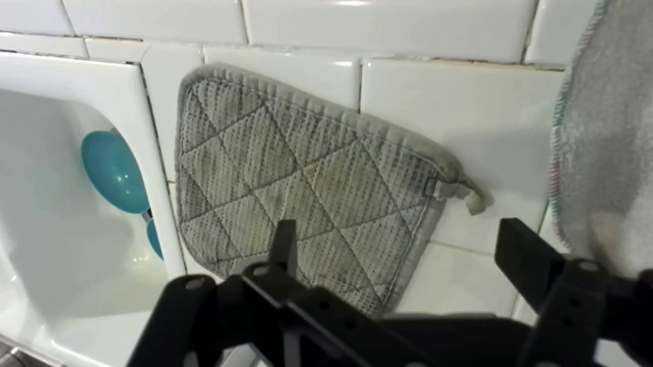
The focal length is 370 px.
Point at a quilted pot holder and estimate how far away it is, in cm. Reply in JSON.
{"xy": [306, 183], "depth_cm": 25.2}
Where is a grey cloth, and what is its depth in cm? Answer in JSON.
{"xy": [606, 116], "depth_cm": 16.9}
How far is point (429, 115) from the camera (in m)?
0.21
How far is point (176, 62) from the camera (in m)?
0.26
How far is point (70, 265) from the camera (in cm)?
66.8
